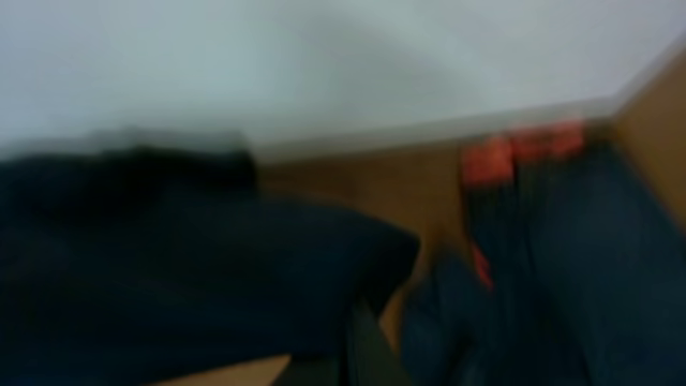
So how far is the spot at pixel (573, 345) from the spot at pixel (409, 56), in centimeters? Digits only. 35.9
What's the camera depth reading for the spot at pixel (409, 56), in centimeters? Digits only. 38.2
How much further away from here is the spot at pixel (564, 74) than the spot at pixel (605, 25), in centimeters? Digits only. 6.5
